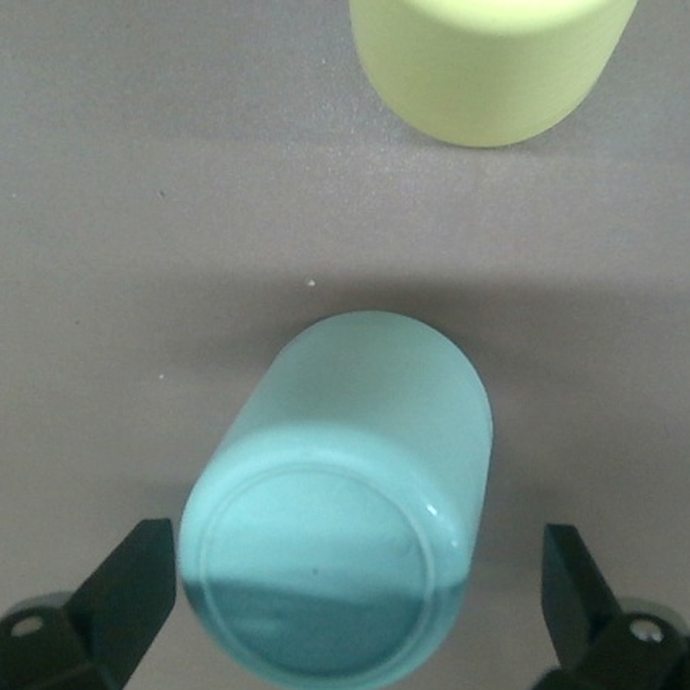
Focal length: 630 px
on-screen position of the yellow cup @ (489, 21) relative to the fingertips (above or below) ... above
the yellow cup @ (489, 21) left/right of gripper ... right
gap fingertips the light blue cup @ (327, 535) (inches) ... 2.1
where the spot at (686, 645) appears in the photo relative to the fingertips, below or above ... below
